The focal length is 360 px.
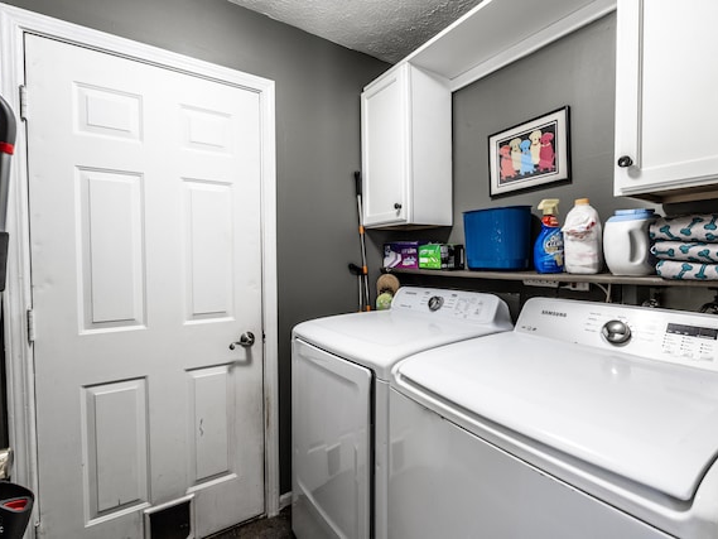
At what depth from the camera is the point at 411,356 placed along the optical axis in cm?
119

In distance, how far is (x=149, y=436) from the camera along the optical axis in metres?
1.66

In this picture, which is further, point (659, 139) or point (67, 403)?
point (67, 403)

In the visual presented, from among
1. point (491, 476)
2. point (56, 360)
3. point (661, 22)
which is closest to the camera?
point (491, 476)

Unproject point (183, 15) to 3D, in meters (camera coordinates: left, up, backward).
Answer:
(0.81, 1.17, -1.70)

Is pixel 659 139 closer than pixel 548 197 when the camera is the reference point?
Yes

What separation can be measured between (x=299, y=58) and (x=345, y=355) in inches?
65.1

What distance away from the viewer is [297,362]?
1.69 m

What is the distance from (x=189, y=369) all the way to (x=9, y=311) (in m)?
0.69

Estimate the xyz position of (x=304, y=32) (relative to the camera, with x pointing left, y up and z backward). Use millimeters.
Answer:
(299, 1316, -2031)

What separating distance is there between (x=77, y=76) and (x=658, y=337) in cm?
228

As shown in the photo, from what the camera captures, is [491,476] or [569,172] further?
[569,172]

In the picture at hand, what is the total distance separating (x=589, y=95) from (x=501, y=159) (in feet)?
1.47

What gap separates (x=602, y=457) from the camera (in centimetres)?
62

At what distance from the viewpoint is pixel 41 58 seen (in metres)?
1.42

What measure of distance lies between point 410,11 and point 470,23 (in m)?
0.42

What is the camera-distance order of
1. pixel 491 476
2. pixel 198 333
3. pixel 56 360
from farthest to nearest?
1. pixel 198 333
2. pixel 56 360
3. pixel 491 476

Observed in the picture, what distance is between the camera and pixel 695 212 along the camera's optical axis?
119 cm

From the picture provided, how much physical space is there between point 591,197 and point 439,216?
0.75 meters

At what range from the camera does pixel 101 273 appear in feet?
5.11

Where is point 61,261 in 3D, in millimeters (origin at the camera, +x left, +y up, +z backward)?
(1179, 30, -1474)

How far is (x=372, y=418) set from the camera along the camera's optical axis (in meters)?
1.21

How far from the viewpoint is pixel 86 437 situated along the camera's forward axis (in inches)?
60.7
